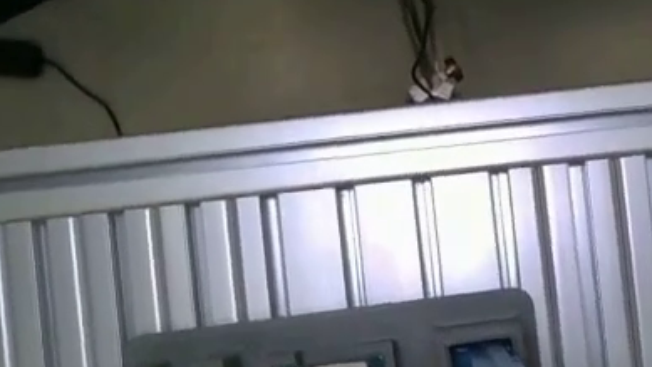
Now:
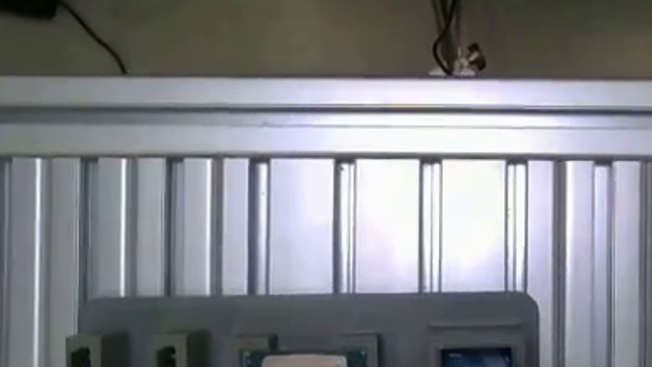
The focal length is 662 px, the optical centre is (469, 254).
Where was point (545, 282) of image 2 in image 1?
[536, 275]
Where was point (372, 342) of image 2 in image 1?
[388, 347]
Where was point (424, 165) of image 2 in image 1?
[416, 183]
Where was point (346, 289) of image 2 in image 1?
[358, 302]
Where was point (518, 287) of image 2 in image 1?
[512, 283]
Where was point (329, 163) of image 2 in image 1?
[330, 192]
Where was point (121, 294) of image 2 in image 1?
[158, 329]
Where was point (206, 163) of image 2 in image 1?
[221, 204]
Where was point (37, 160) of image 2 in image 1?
[69, 218]
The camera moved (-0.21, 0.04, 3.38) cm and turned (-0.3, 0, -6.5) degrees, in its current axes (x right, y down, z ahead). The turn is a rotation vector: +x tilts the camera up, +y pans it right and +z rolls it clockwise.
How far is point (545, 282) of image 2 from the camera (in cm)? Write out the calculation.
Same point in image 1: (536, 275)
Lens distortion: small
Without the rotation = (536, 275) rotated by (0.3, 0, 6.5) degrees = (533, 279)
Parallax in x = 533 - 545 = -12 px
Pixels from centre = 533 - 469 = 64 px
Depth = (focal length * move right - pixels from centre * move ahead) / parallax = (662 * (-0.21) - 64 * 3.38) / (-12) = (-139.02 - 216.32) / (-12) = -355.34 / (-12) = 29.6 cm
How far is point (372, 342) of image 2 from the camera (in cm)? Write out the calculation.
Same point in image 1: (388, 347)
Lens distortion: small
Without the rotation = (388, 347) rotated by (0.3, 0, 6.5) degrees = (378, 334)
Parallax in y = 334 - 342 = -8 px, too small to triangulate
Depth ≈ 28.2 cm
